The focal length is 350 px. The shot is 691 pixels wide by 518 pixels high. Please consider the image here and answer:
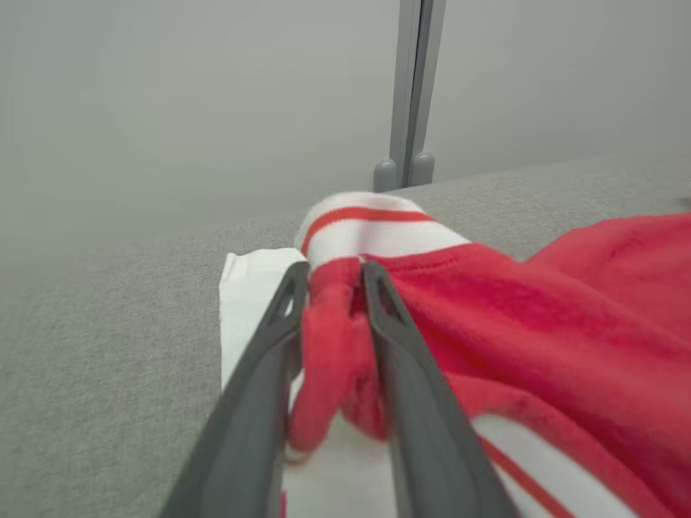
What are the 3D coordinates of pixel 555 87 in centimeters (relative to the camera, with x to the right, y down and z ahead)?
(34.0, -27.8, 56.0)

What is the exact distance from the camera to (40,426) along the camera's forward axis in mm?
147

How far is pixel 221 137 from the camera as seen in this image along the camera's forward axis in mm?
474

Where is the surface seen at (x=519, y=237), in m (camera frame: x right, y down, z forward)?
(0.111, -0.014, 0.226)

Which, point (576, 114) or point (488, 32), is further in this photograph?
point (576, 114)

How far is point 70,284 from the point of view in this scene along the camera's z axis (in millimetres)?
223

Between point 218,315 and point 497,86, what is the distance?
0.545m

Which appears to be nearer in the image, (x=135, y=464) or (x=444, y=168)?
(x=135, y=464)

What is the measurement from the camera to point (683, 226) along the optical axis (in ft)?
0.667

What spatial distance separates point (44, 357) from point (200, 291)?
0.266 feet

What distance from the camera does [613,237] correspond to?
191mm

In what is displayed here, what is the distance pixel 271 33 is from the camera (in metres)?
0.408

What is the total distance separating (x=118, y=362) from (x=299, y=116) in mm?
399

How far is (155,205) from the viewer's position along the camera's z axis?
0.514m

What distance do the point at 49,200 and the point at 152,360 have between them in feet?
1.486

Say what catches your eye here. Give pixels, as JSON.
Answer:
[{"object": "red cloth", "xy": [331, 344]}]

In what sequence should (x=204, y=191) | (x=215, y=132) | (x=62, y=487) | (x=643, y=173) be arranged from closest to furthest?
(x=62, y=487) < (x=643, y=173) < (x=215, y=132) < (x=204, y=191)

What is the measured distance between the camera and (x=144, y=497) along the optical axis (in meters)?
0.126
